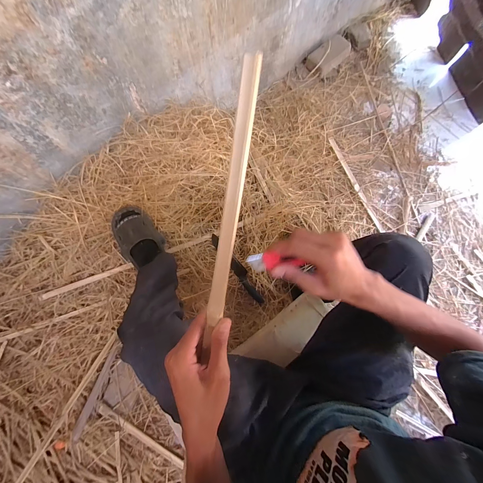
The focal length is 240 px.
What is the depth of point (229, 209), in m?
0.278
